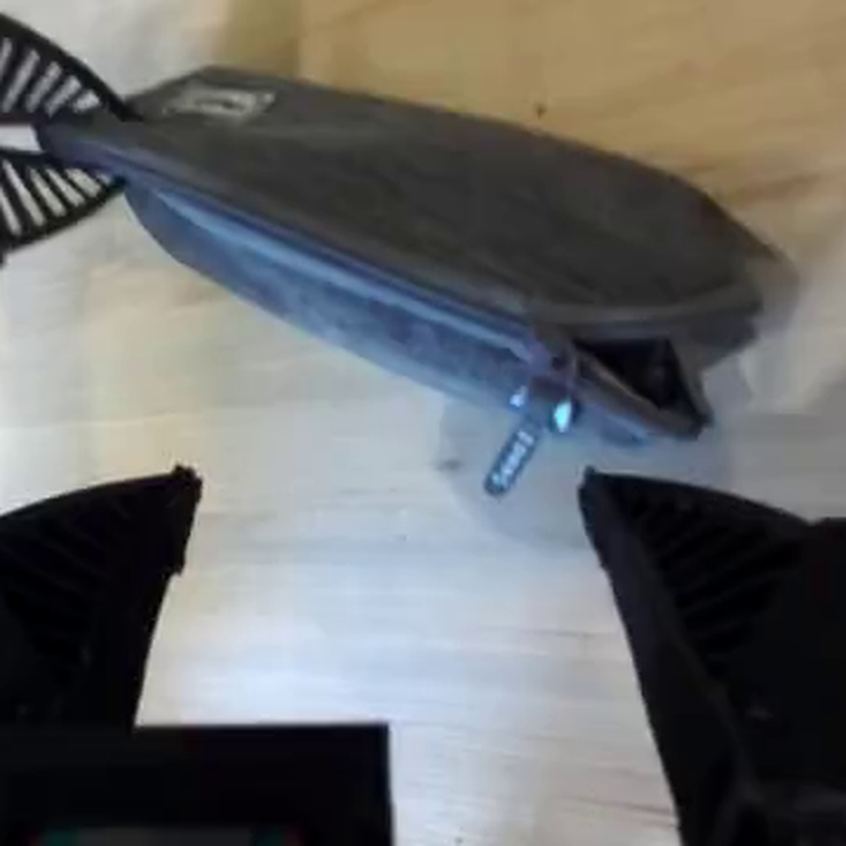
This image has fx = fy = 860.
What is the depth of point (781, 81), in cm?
24.5
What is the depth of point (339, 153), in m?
0.234
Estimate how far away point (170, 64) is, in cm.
35.7
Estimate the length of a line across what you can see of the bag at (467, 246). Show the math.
Real size ≈ 20.7 cm
Edge pixels: (229, 68), (709, 427)
Size in pixels = √((709 - 229)² + (427 - 68)²) = 599 px
